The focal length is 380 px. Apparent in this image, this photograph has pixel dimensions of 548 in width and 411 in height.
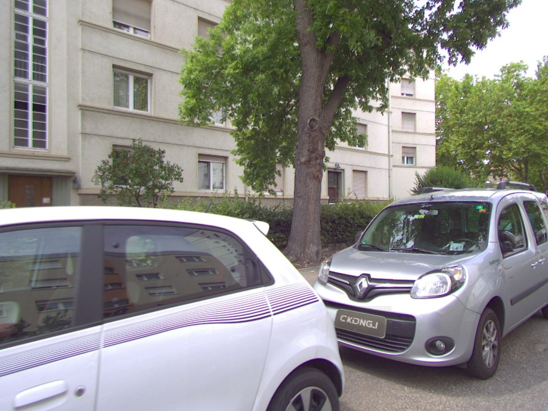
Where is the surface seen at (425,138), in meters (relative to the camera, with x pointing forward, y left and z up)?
(35.05, -14.02, 6.00)

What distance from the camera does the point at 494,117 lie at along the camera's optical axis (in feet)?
126

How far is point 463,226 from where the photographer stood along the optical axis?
6038mm

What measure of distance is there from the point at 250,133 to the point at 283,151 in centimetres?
138

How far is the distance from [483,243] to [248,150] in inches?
339

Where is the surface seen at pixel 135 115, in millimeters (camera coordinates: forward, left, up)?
(14940, 5506, 3420)

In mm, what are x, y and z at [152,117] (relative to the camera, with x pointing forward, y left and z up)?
(15382, 4959, 3455)

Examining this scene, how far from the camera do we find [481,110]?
1619 inches

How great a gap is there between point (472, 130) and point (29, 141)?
1626 inches

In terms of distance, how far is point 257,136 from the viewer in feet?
36.0

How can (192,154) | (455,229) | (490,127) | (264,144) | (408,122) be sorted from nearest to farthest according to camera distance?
(455,229) < (264,144) < (192,154) < (408,122) < (490,127)

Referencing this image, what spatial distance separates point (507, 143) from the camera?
38.4 meters

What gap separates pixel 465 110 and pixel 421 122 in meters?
12.8

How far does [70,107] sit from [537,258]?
14.4m

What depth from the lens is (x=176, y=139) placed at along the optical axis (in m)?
16.1

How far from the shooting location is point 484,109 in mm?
39181

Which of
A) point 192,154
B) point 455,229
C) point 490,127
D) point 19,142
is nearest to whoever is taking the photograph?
point 455,229

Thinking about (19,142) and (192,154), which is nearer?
(19,142)

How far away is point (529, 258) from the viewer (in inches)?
165

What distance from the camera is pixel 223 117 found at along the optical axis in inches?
363

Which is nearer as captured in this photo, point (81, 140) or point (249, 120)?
point (249, 120)

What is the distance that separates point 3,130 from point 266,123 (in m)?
8.78

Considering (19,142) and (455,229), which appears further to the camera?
(19,142)
